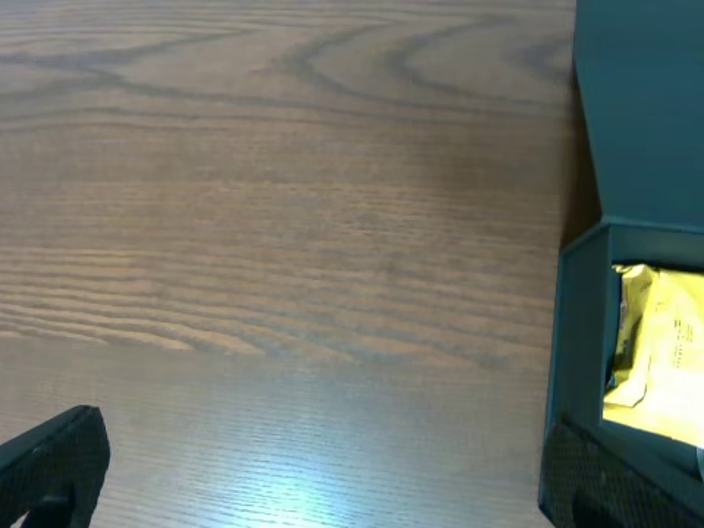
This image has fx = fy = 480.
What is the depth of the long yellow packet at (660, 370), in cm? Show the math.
Physical size ≈ 10.4 cm
Opposite edges: (656, 432), (669, 270)
Apparent size = √((669 − 656)² + (432 − 270)²) = 163 px
Depth = focal length × physical size ÷ apparent size = 480 × 10.4 ÷ 163 = 30.6 cm
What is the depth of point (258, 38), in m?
0.430
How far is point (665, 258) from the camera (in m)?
0.307
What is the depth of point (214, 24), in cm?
44.1
